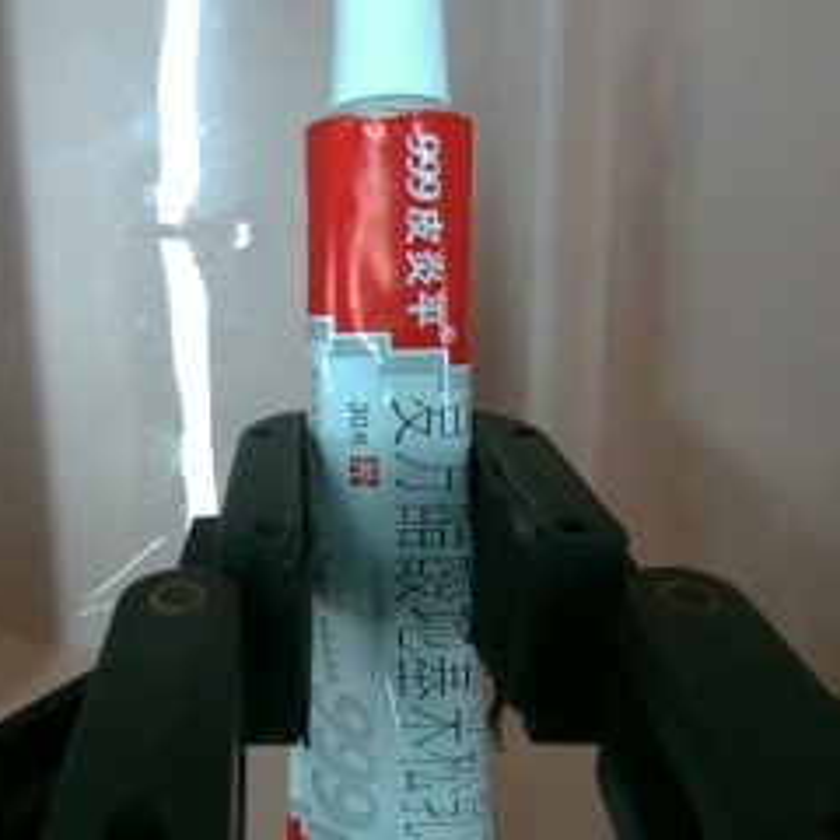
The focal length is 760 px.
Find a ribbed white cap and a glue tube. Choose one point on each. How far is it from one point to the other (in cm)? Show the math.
Ribbed white cap: pixel (369, 71), depth ≈ 9.4 cm
Glue tube: pixel (390, 757), depth ≈ 9.6 cm
Offset across the image ≈ 8.6 cm
Depth offset = 9.6 − 9.4 = 0.2 cm
Straight-line distance = √(offset across the image² + depth offset²) = √(8.6² + 0.2²) = 8.6 cm
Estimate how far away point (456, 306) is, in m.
0.096
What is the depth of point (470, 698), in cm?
9.7
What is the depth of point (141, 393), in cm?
18.5
